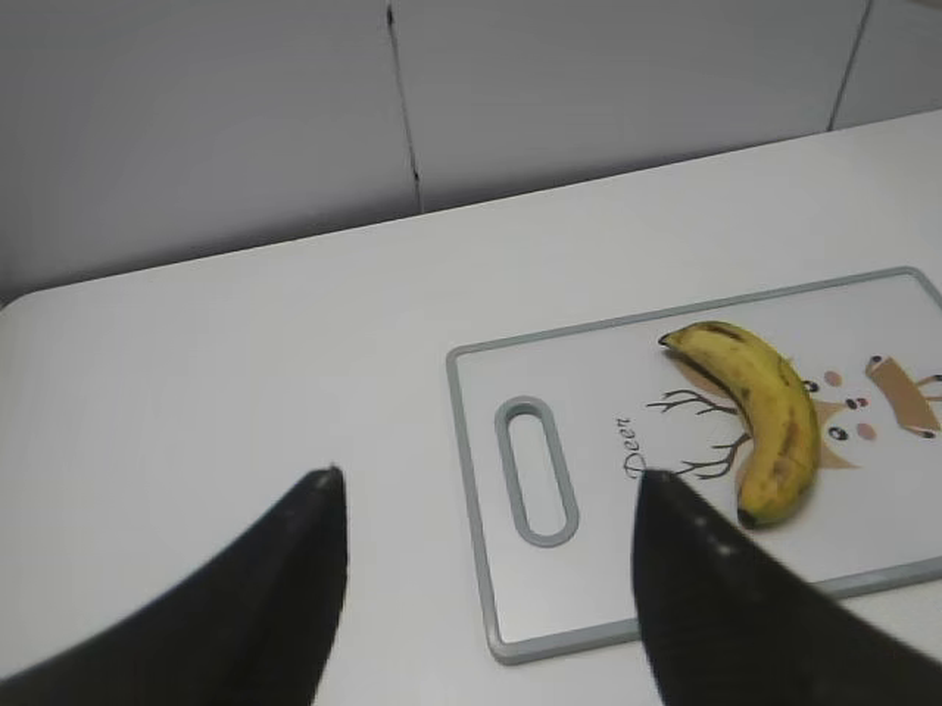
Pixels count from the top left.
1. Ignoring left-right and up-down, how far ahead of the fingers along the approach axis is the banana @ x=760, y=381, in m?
0.310 metres
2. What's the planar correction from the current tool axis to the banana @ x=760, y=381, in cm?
right by 17.3 centimetres / down by 11.4 centimetres
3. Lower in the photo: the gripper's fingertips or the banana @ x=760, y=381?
the gripper's fingertips
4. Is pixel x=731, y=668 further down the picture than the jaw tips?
yes
